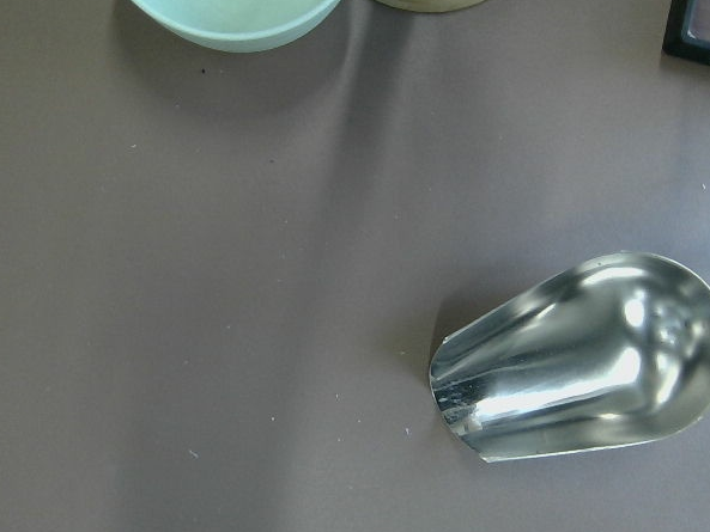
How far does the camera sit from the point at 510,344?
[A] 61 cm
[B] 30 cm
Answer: B
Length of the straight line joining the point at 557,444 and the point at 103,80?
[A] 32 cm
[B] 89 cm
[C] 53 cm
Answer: A
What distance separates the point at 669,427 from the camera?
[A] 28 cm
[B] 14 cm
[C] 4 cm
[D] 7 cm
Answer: A
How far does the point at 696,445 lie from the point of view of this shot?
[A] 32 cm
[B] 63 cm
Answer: A
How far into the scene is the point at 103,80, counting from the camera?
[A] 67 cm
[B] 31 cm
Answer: B
